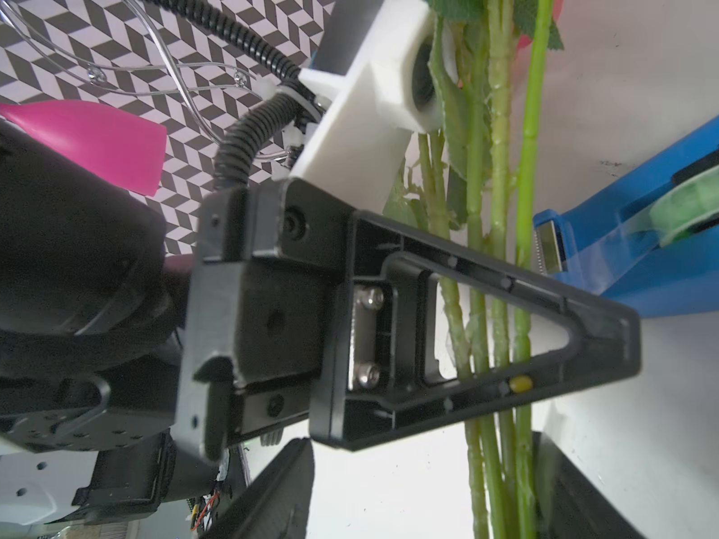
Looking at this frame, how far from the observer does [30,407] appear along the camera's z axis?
13.5 centimetres

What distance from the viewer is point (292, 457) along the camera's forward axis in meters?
0.080

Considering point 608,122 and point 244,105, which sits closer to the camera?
point 608,122

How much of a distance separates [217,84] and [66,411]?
1.603ft

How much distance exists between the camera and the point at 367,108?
0.337ft

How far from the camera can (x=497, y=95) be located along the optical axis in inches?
3.41

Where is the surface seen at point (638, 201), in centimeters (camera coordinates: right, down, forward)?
(11.7, -2.7, 11.9)

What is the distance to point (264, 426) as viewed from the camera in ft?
0.312

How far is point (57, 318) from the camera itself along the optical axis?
0.317 feet

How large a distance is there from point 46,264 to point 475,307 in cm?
12.3

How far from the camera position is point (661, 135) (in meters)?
0.142

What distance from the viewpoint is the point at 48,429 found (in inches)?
5.79

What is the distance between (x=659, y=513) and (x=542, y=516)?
86 mm

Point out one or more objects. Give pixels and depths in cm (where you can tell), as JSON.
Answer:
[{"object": "tape", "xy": [691, 271], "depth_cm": 9.6}, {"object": "bouquets", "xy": [499, 187]}]

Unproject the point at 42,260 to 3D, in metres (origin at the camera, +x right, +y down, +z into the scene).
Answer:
(-0.087, -0.002, 0.090)

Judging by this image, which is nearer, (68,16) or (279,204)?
(279,204)

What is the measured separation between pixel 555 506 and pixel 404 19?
13.2 centimetres

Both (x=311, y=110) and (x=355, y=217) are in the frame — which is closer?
(x=355, y=217)
